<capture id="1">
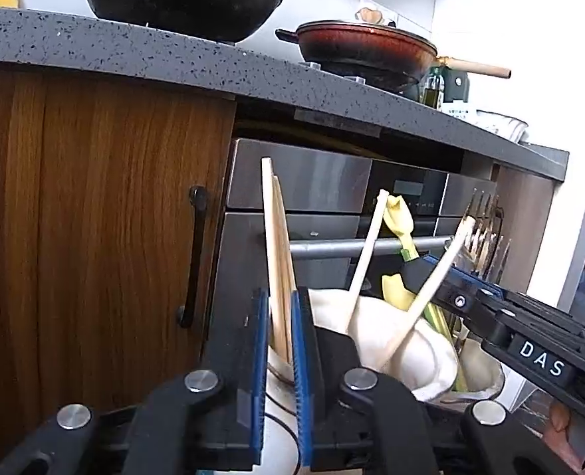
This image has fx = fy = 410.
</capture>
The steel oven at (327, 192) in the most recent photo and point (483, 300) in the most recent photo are 33.7 cm apart.
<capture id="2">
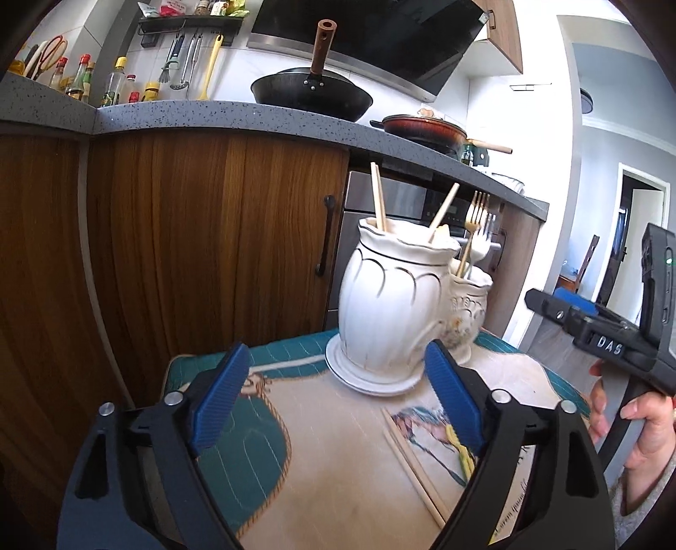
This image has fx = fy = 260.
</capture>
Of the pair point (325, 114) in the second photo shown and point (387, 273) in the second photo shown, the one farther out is point (325, 114) in the second photo shown.
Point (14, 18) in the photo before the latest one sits 22.3 cm from the camera.
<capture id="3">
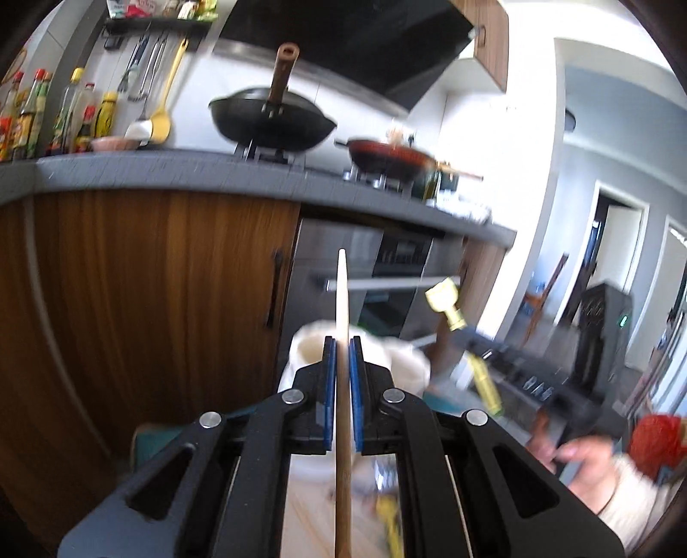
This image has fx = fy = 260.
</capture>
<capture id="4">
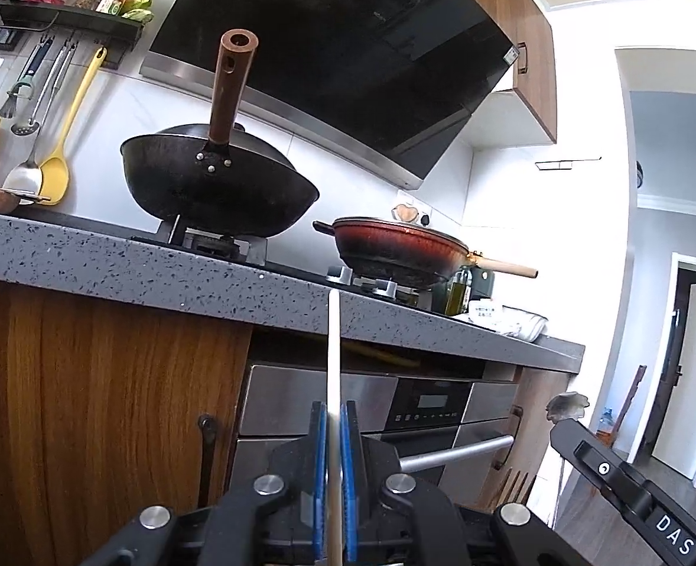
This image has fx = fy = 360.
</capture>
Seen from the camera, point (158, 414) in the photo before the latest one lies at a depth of 41.8 cm.
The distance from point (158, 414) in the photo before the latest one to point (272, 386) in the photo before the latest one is 28.4 cm.
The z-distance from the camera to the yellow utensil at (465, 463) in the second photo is 15.1 cm.
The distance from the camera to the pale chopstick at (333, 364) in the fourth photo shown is 14.4 cm.
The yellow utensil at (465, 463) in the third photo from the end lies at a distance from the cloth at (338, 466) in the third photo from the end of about 10.4 cm.
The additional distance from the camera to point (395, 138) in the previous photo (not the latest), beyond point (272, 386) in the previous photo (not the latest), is 26.2 cm.
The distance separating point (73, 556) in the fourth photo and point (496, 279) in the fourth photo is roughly 136.3 cm.
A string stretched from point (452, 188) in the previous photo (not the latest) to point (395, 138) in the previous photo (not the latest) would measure 51.8 cm.
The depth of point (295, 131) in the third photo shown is 55.5 cm.
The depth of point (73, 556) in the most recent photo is 20.2 cm.
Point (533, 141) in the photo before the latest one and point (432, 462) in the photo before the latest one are 137.3 cm apart.
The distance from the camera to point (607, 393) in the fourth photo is 97.9 cm.
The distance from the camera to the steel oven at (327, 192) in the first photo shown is 49.7 cm.
